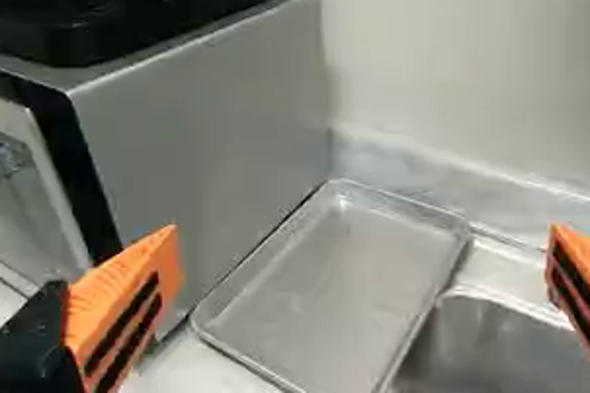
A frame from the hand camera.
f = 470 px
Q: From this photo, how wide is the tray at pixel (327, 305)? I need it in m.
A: The tray at pixel (327, 305): about 0.227 meters.
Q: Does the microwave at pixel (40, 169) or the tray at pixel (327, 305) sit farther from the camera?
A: That would be the tray.
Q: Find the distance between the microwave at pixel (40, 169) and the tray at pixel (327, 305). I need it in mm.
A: I'd say 343 millimeters.
